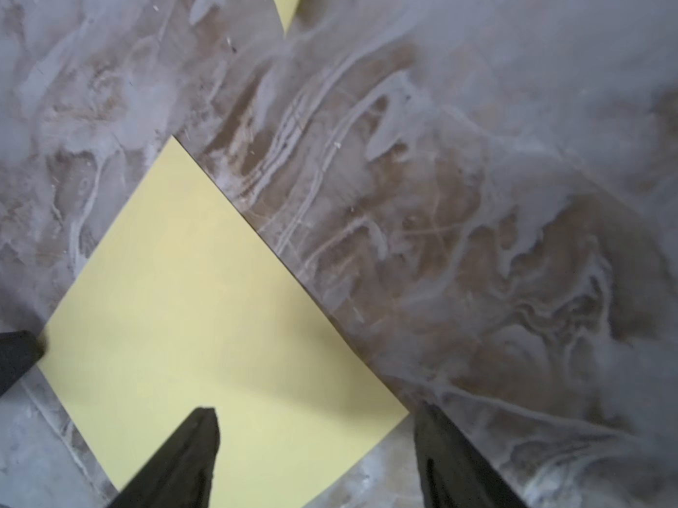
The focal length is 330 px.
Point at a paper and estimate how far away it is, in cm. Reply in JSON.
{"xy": [186, 322], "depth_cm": 14.8}
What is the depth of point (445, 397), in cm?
11.7
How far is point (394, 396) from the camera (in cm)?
12.2
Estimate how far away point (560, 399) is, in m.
0.106
